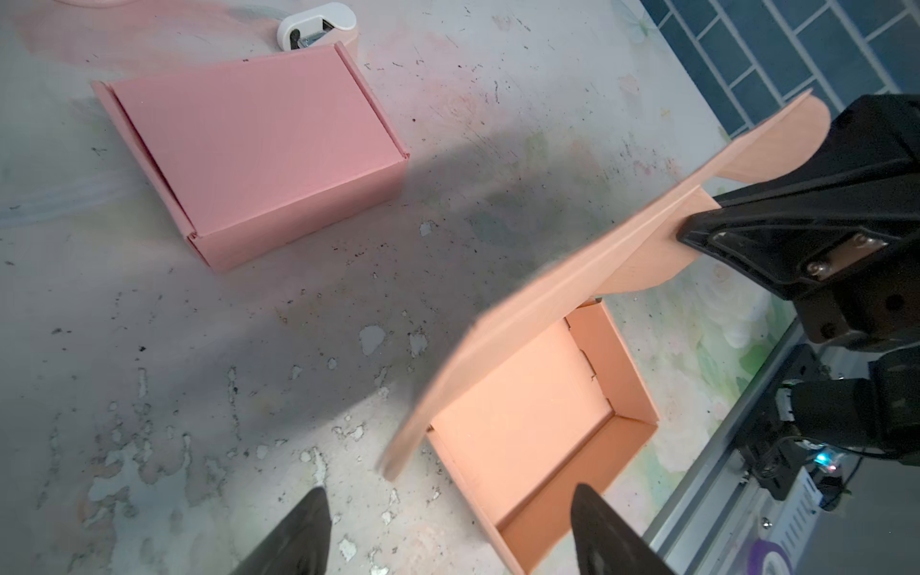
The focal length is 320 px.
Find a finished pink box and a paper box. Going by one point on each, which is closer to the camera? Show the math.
Finished pink box: pixel (266, 146), depth: about 20.8 cm
Paper box: pixel (534, 414), depth: about 26.7 cm
Comparison: 20.8 < 26.7
Closer to the camera: finished pink box
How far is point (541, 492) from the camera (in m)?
0.252
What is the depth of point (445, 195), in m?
0.297
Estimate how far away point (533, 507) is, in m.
0.243
